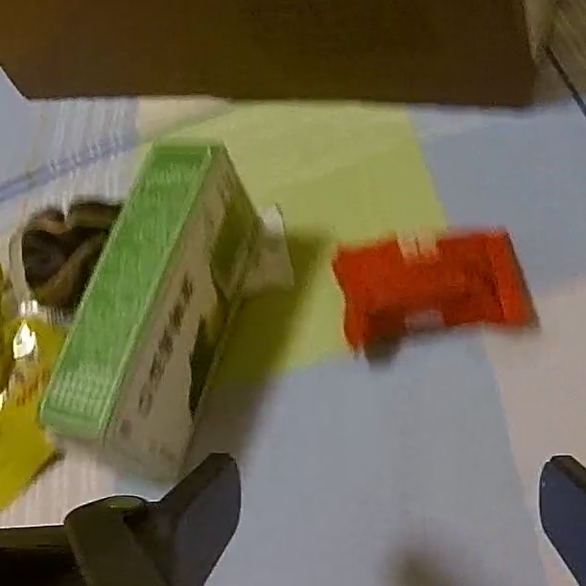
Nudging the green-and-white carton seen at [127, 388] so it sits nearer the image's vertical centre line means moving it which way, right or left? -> Right
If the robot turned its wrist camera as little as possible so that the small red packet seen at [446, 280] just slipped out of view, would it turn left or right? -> Left
